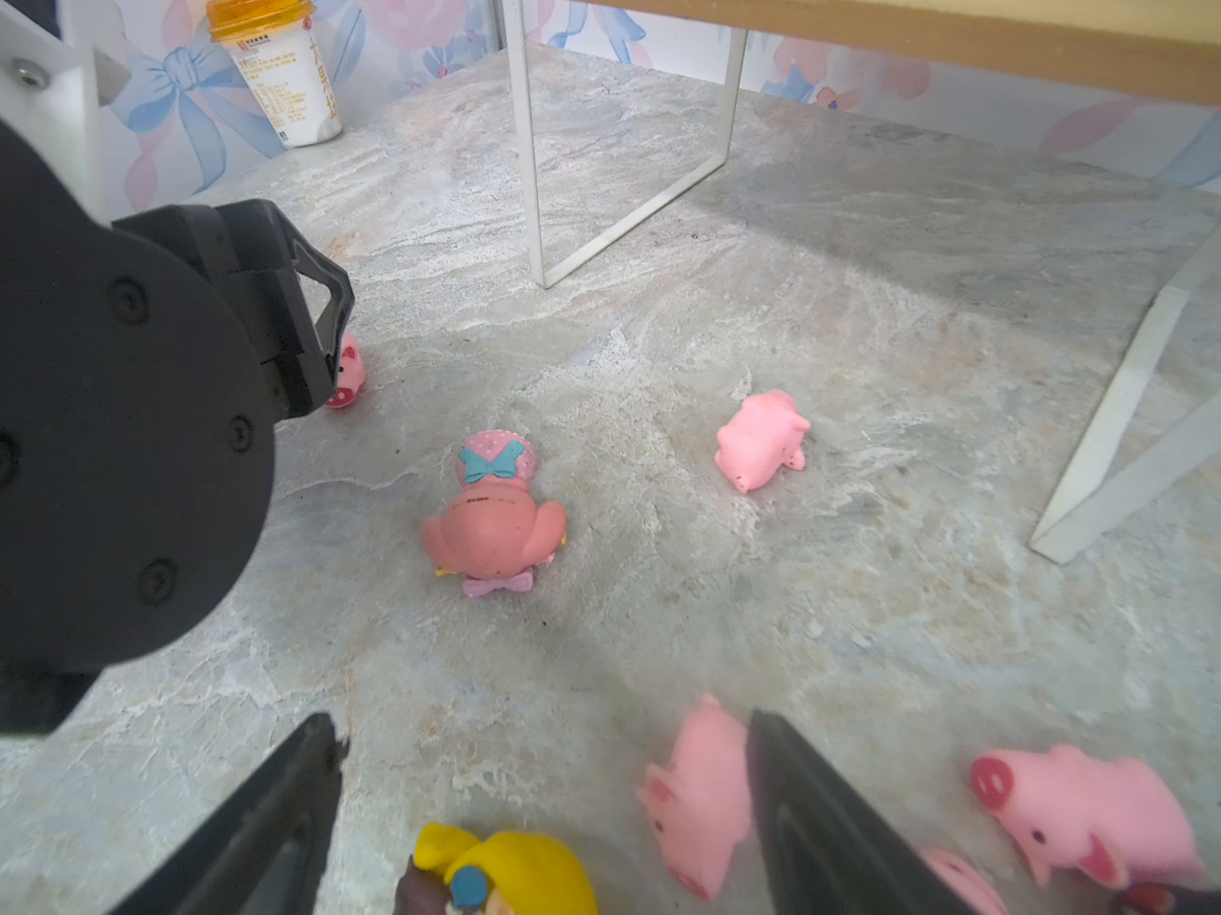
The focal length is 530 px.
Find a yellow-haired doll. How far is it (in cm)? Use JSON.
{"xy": [511, 869], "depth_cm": 14.5}
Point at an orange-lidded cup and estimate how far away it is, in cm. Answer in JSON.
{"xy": [277, 61], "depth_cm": 48.2}
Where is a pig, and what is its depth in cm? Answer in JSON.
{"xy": [699, 787], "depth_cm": 15.5}
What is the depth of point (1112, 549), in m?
0.21
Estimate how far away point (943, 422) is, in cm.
25.9
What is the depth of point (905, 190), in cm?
38.2
